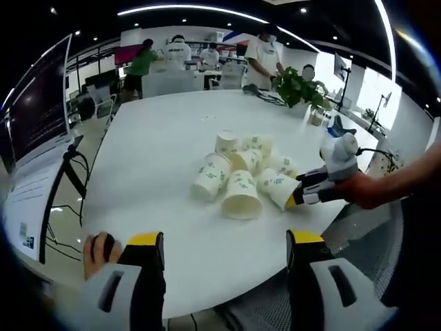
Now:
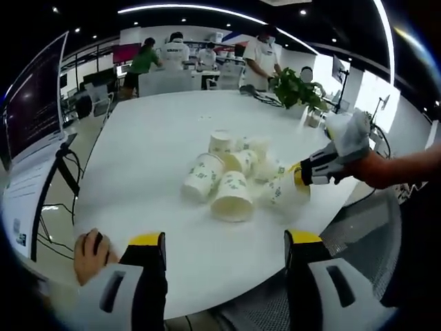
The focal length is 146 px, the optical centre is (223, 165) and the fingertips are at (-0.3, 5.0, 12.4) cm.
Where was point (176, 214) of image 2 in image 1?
[184, 213]
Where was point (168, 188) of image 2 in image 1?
[175, 189]
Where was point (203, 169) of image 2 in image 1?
[213, 170]
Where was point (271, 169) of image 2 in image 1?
[276, 166]
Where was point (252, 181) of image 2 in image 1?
[258, 178]
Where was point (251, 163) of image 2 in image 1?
[257, 161]
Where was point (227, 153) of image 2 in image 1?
[233, 153]
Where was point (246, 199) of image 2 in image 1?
[256, 197]
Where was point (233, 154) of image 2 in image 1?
[239, 154]
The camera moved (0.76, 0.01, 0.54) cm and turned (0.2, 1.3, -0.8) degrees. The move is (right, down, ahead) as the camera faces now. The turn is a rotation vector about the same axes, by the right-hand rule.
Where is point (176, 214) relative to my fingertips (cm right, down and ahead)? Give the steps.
In image 1: (184, 213)
Lens distortion: small
With the camera's turn undone = (184, 213) rotated by (-0.2, -1.3, 0.8) degrees = (180, 213)
Parallax in x = 180 - 176 = 4 px, too small to triangulate
Depth by eye ≈ 26.6 cm
Right of the camera ≈ -9.4 cm
Down from the camera ≈ 9.5 cm
From the fingertips = (right, down, depth) - fingertips = (-9.4, 9.5, 26.6) - (-0.3, 5.0, 12.4) = (-9.1, 4.5, 14.2) cm
Between the fingers? no
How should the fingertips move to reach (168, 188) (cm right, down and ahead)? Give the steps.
In image 1: (175, 189)
Lens distortion: small
With the camera's turn undone = (175, 189) rotated by (-0.2, -1.3, 0.8) degrees = (171, 189)
Parallax in x = 171 - 168 = 3 px, too small to triangulate
Depth by eye ≈ 31.2 cm
Right of the camera ≈ -12.5 cm
Down from the camera ≈ 5.2 cm
From the fingertips = (right, down, depth) - fingertips = (-12.5, 5.2, 31.2) - (-0.3, 5.0, 12.4) = (-12.2, 0.2, 18.8) cm
Between the fingers? no
